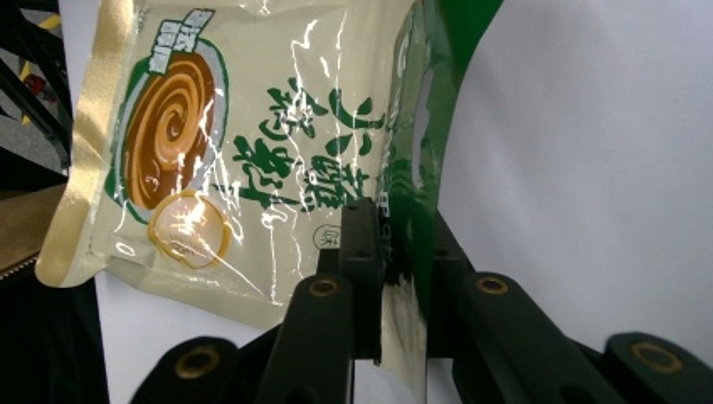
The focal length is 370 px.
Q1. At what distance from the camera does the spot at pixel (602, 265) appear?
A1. The spot at pixel (602, 265) sits about 10.0cm away.

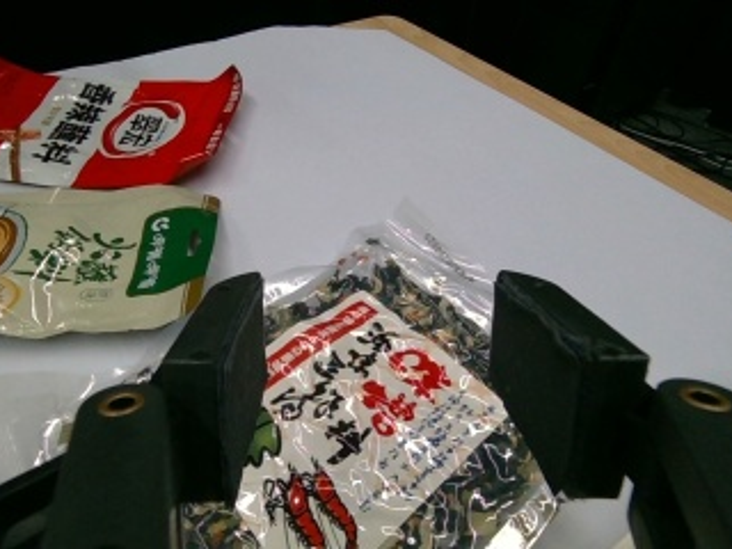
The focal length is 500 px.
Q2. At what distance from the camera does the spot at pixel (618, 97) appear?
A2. The spot at pixel (618, 97) sits about 168.9cm away.

